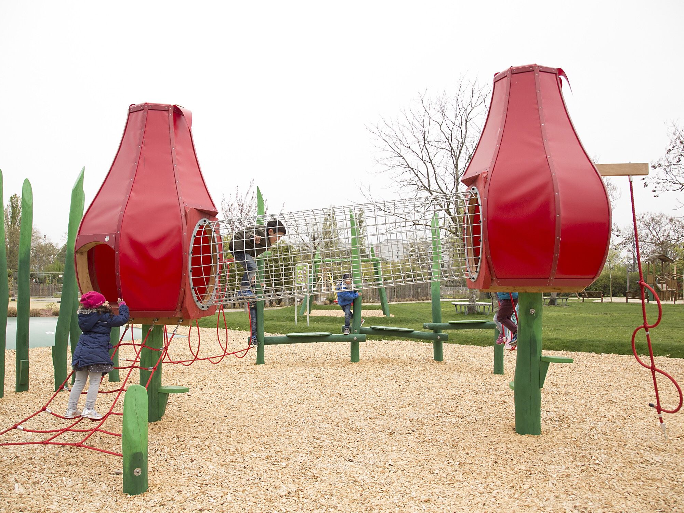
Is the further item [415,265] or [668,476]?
[415,265]

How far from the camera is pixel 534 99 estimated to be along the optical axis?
13.2 feet

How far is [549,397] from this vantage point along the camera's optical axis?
5.69 meters

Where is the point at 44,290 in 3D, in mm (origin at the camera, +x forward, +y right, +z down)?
(30768, -20180, 2290)

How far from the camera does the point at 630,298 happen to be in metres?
37.7

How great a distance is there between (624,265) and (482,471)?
60989mm

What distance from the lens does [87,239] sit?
404 cm

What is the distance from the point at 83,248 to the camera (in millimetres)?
4189

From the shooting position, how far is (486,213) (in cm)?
377

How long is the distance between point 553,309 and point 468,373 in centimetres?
1780

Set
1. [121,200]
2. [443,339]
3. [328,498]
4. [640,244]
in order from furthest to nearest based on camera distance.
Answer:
[640,244], [443,339], [121,200], [328,498]

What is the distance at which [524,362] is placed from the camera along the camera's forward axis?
417 cm

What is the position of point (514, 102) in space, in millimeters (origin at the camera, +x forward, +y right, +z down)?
(4046, 1531, -1363)

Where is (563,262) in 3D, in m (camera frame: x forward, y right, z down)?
(3.65, 1.78, 0.05)

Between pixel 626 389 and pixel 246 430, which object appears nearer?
pixel 246 430

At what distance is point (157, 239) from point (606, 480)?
4.07 m

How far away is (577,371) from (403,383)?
121 inches

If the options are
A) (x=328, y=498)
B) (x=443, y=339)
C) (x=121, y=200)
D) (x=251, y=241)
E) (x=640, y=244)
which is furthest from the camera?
(x=640, y=244)

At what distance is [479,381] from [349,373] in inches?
79.0

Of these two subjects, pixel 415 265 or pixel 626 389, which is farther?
pixel 626 389

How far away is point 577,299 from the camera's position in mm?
34486

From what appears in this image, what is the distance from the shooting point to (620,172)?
4.09m

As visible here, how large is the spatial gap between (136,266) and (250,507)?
2.20m
